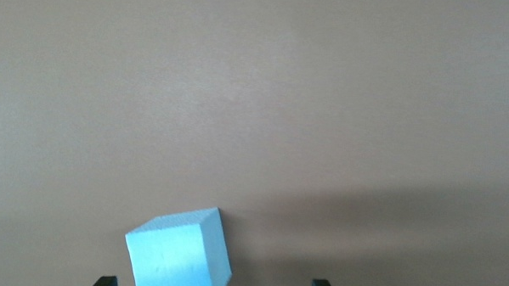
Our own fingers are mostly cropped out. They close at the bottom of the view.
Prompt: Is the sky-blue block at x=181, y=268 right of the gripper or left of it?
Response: Left, judging by the image.

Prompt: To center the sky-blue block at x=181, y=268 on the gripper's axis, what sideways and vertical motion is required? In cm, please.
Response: Move the gripper 2.9 cm to the left and 2.0 cm down.

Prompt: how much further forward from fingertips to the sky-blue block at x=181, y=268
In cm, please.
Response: The sky-blue block at x=181, y=268: 6.5 cm.

